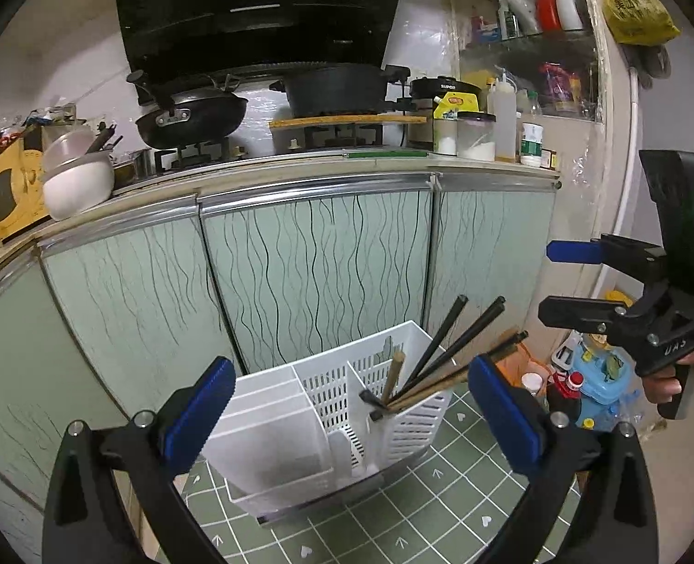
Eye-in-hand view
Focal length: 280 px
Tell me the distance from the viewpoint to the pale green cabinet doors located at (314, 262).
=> About 0.548 m.
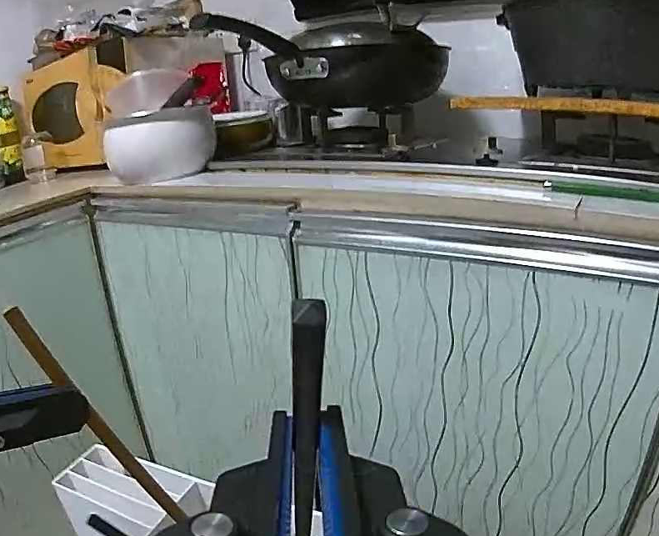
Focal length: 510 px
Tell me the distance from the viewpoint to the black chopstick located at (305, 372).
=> About 0.104 m.
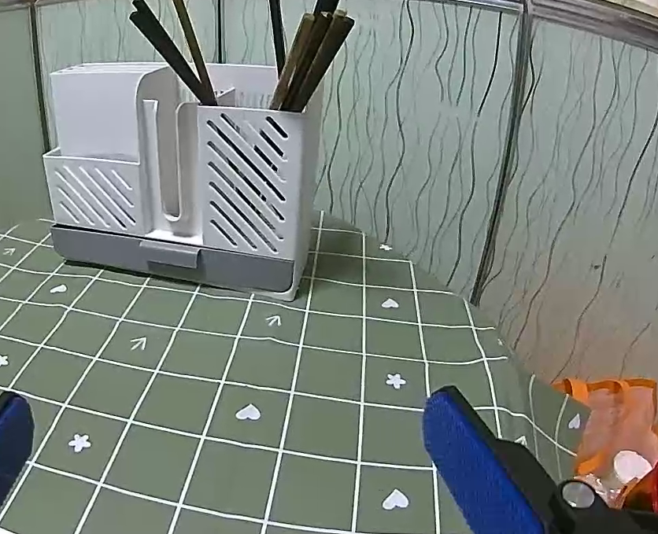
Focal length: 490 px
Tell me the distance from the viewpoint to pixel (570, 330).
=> About 0.695 m.
